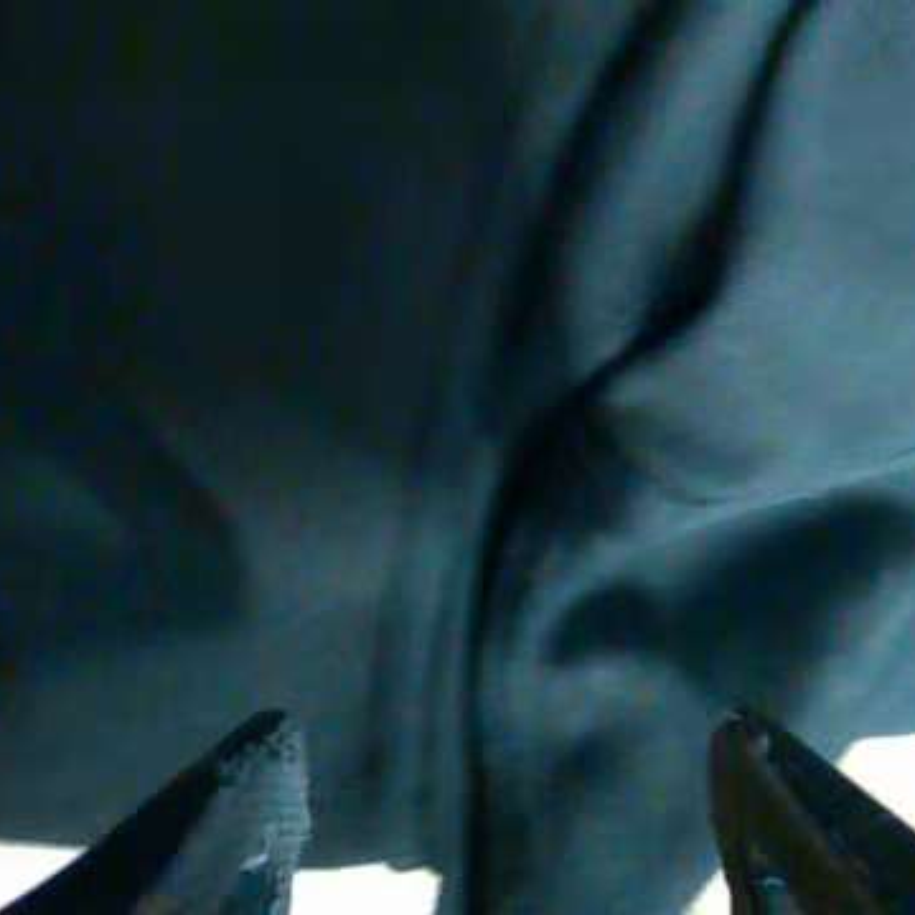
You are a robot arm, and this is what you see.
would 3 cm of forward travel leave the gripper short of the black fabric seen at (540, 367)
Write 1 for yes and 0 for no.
1

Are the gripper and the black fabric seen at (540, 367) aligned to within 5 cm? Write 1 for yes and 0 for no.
1

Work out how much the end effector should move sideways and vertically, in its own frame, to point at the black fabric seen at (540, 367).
right by 0.5 cm / up by 3.0 cm

